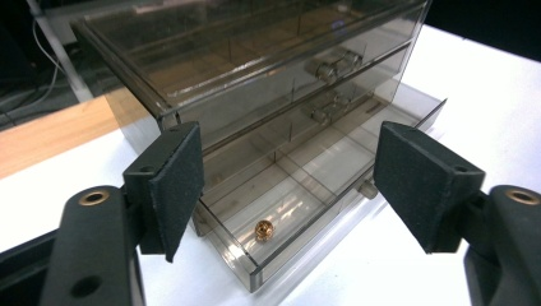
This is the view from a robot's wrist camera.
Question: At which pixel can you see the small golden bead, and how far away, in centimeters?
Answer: (264, 230), 18.0 cm

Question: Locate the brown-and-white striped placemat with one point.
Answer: I can't spot any brown-and-white striped placemat.

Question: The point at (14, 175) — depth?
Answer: The point at (14, 175) sits about 22.2 cm away.

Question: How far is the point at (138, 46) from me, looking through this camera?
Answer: Depth: 19.9 cm.

